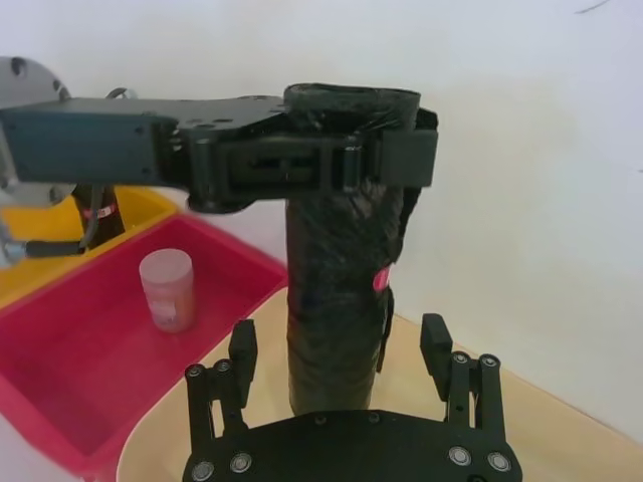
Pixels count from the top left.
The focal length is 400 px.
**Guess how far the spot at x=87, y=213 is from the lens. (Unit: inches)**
Roughly 16.8 inches from the viewpoint.

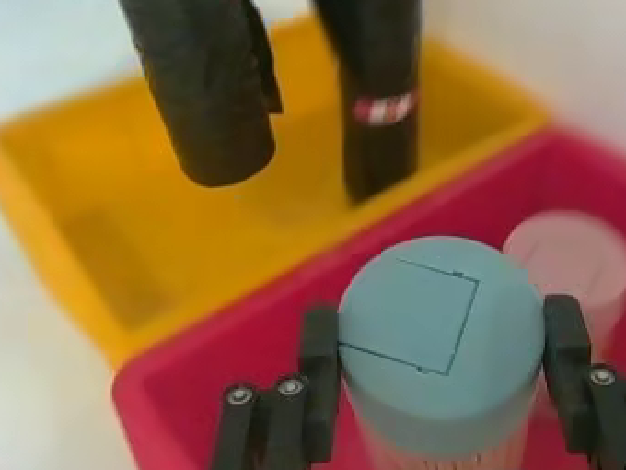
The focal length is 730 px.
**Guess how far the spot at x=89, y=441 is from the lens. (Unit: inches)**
Roughly 13.2 inches from the viewpoint.

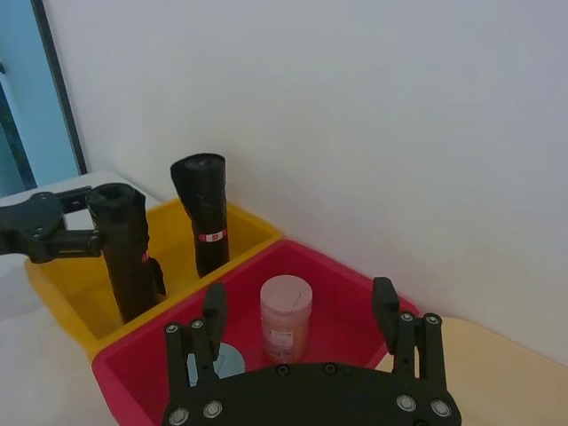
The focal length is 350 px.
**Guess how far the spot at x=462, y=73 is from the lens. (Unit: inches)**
Roughly 9.8 inches from the viewpoint.

